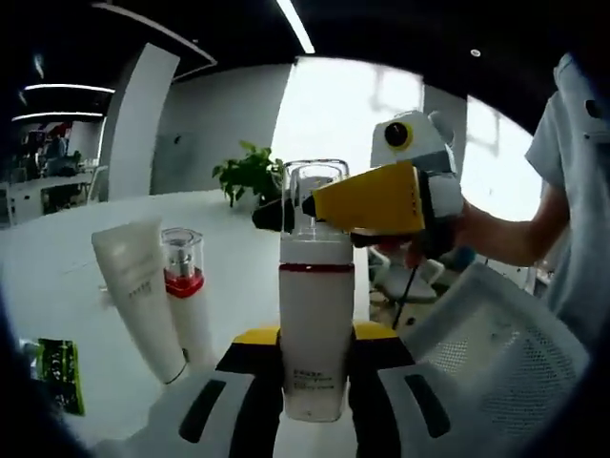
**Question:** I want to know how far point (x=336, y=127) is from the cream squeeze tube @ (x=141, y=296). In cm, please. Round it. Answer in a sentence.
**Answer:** The estimated distance from the cream squeeze tube @ (x=141, y=296) to point (x=336, y=127) is 250 cm.

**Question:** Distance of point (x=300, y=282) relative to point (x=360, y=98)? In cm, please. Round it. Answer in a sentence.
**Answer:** From point (x=360, y=98) to point (x=300, y=282) it is 264 cm.

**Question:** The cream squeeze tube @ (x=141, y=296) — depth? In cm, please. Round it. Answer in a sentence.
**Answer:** The range from the camera to the cream squeeze tube @ (x=141, y=296) is 10 cm.

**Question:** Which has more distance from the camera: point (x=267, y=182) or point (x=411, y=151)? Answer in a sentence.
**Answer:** For point (x=411, y=151) versus point (x=267, y=182), the deeper object is point (x=267, y=182).

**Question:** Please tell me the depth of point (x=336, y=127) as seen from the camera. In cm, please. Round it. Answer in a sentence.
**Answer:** The distance from the camera to point (x=336, y=127) comes out to 220 cm.

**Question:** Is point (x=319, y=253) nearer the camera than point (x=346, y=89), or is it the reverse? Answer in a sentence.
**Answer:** Comparing point (x=319, y=253) and point (x=346, y=89), the smaller distance from the camera belongs to point (x=319, y=253).

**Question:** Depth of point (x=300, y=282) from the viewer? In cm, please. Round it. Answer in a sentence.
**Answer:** Point (x=300, y=282) has a depth from the camera of 8 cm.

